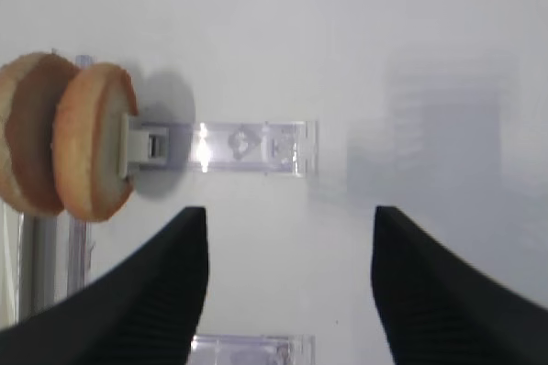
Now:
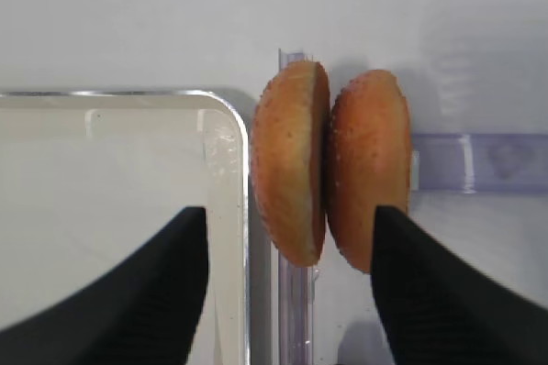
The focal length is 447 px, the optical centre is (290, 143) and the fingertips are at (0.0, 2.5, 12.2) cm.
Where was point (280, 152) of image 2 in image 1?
out of view
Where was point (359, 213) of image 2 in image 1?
[59, 165]
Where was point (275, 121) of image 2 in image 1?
out of view
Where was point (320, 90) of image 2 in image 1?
[49, 74]
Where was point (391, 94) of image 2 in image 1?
[95, 77]
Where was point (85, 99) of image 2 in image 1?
out of view
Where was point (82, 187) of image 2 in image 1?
out of view
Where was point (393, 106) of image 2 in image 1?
[93, 85]
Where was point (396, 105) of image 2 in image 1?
[95, 85]
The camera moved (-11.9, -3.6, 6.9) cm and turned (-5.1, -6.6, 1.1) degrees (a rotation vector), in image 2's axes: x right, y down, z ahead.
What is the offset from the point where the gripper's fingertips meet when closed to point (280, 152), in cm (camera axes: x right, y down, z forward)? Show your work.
In image 1: out of view, so can't triangulate
Estimated depth ≈ 16.6 cm
Right of the camera = (x - centre x) * depth / focal length = (280 - 290) * 16.6 / 447 = -0.4 cm
Down from the camera = (y - centre y) * depth / focal length = (152 - 143) * 16.6 / 447 = 0.3 cm
From the fingertips = (right, down, depth) - fingertips = (-0.4, 0.3, 16.6) - (0.0, 2.5, 12.2) = (-0.4, -2.2, 4.4) cm
If I closed now, would that point be between the fingertips? no
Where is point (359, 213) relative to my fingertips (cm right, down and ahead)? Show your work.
In image 1: (59, 165)
Lens distortion: small
Without the rotation = (59, 165) rotated by (5.1, 6.6, -1.1) degrees = (121, 129)
Disparity in x = 121 - 359 = -238 px
Pixels from centre = 121 - 290 = -169 px
Depth = (focal length * move right - pixels from centre * move ahead) / disparity = (447 * (-11.9) - (-169) * 6.9) / (-238) = (-5319.3 - (-1166.1)) / (-238) = -4153.2 / (-238) = 17.5 cm
Right of the camera = (x - centre x) * depth / focal length = (359 - 290) * 17.5 / 447 = 2.7 cm
Down from the camera = (y - centre y) * depth / focal length = (213 - 143) * 17.5 / 447 = 2.7 cm
From the fingertips = (right, down, depth) - fingertips = (2.7, 2.7, 17.5) - (0.0, 2.5, 12.2) = (2.7, 0.2, 5.3) cm
If I closed now, would that point be between the fingertips? no
